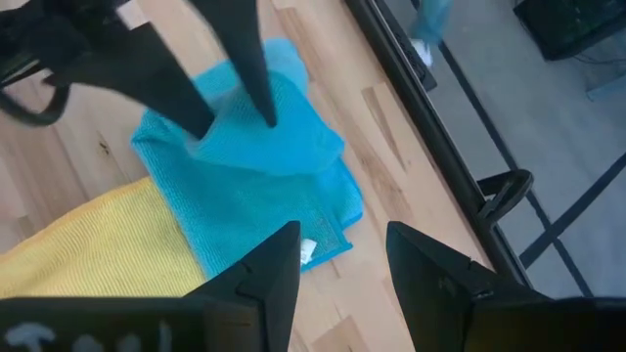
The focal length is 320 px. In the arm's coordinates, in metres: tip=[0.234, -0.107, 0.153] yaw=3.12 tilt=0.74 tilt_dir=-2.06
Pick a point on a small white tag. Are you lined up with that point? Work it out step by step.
Small white tag: at (307, 247)
Going straight down, the gripper lands at: (249, 253)
Error right in the image ≈ 0.046 m
Error up in the image ≈ 0.005 m
Image right, in the arm's axes = (cos(yaw), sin(yaw)) = (cos(3.12), sin(3.12)) = (-1.000, 0.022)
Image up, in the arm's axes = (-sin(yaw), cos(yaw)) = (-0.022, -1.000)
Move = error right × image right + error up × image up = 0.046 × (-1.000, 0.022) + 0.005 × (-0.022, -1.000) = (-0.046, -0.004) m
Goal = tip + move = (0.234, -0.107) + (-0.046, -0.004) = (0.188, -0.111) m
Distance to move = √((-0.046)² + (-0.004)²) = 0.046 m
Lined up (within 0.02 m)? 0.046 ≥ 0.02, so no
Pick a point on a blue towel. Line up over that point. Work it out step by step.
Blue towel: at (211, 172)
Going straight down, the gripper lands at: (249, 253)
Error right in the image ≈ -0.036 m
Error up in the image ≈ 0.064 m
Image right, in the arm's axes = (cos(yaw), sin(yaw)) = (cos(3.12), sin(3.12)) = (-1.000, 0.022)
Image up, in the arm's axes = (-sin(yaw), cos(yaw)) = (-0.022, -1.000)
Move = error right × image right + error up × image up = -0.036 × (-1.000, 0.022) + 0.064 × (-0.022, -1.000) = (0.035, -0.065) m
Goal = tip + move = (0.234, -0.107) + (0.035, -0.065) = (0.269, -0.172) m
Distance to move = √(0.035² + (-0.065)²) = 0.074 m
Already lined up (within 0.02 m)? 0.074 ≥ 0.02, so no
